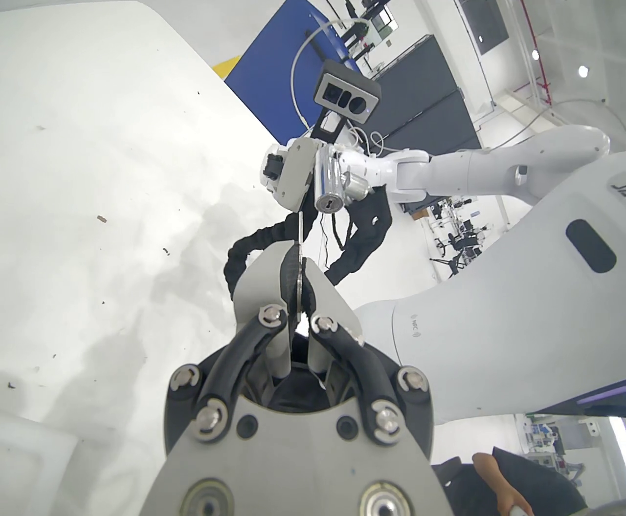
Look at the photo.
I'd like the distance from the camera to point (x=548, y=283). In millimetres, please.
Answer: 239
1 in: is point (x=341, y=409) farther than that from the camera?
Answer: yes
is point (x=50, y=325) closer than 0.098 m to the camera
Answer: no
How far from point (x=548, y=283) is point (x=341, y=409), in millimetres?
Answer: 317
